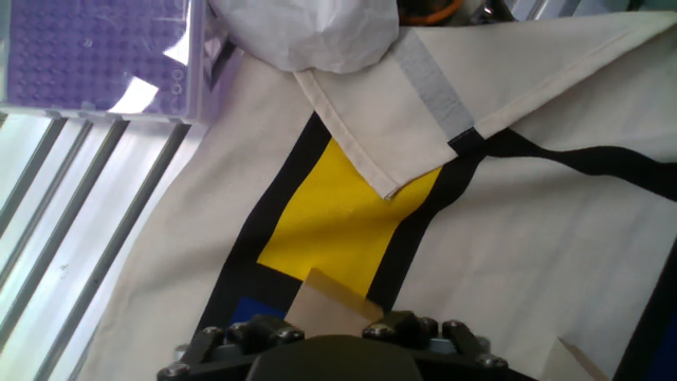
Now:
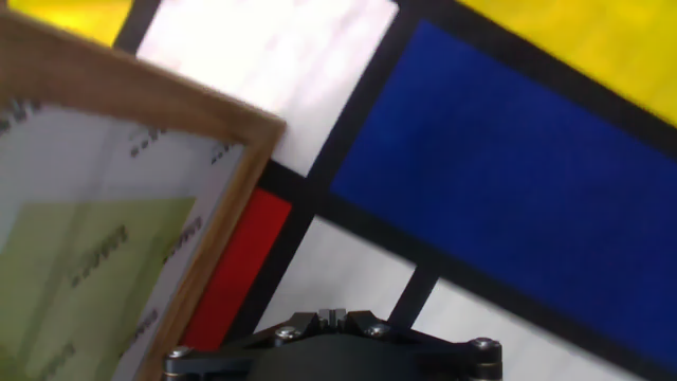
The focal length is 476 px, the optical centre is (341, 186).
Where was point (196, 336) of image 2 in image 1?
out of view
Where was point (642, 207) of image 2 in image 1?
out of view
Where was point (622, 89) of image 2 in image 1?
out of view
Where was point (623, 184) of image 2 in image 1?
out of view
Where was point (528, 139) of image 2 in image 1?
out of view
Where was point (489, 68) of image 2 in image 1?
out of view
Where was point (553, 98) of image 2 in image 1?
out of view
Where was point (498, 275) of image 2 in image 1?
out of view
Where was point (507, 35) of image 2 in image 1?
out of view
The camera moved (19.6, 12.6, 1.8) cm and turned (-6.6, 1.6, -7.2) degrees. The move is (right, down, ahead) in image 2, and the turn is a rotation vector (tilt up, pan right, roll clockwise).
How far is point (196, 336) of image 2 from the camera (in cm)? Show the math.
Match in image 1: out of view, so can't triangulate
Depth: about 41.2 cm
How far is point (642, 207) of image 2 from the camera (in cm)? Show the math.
Match in image 1: out of view, so can't triangulate
Depth: about 40.0 cm
